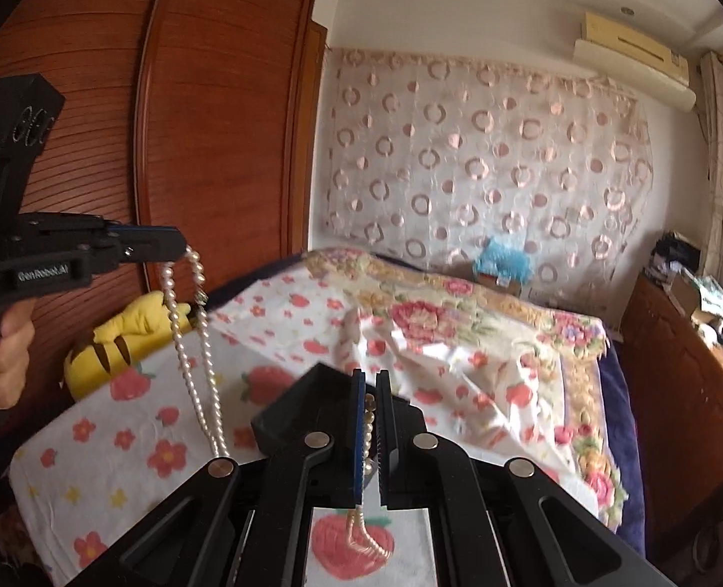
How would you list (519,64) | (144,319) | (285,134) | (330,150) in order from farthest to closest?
1. (330,150)
2. (519,64)
3. (285,134)
4. (144,319)

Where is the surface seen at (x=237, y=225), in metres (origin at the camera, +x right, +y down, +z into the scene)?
(-0.488, -0.269, 1.123)

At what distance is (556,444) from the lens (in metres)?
0.610

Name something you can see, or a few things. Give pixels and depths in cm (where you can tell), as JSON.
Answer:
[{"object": "beige bead strand", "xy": [367, 431]}, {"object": "wooden wardrobe", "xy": [212, 132], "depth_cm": 85.3}, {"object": "black open box", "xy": [292, 411], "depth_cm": 34.6}]

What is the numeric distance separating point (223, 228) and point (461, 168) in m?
1.491

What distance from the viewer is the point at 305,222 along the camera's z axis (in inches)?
94.78

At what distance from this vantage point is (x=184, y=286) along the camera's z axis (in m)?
0.957

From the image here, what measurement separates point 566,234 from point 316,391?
1.912 m

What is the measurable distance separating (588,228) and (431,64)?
4.823 feet

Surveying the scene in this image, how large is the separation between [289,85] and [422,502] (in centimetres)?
142.2

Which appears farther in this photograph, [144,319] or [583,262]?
[583,262]

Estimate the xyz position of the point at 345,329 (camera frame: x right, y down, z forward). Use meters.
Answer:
(-0.052, 0.119, 1.017)

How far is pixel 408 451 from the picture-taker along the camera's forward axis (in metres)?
0.079

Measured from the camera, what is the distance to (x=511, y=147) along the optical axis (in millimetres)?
1605

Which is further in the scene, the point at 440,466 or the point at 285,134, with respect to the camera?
the point at 285,134

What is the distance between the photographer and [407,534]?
0.232 meters

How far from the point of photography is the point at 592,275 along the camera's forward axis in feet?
5.232

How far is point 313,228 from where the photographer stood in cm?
247.6
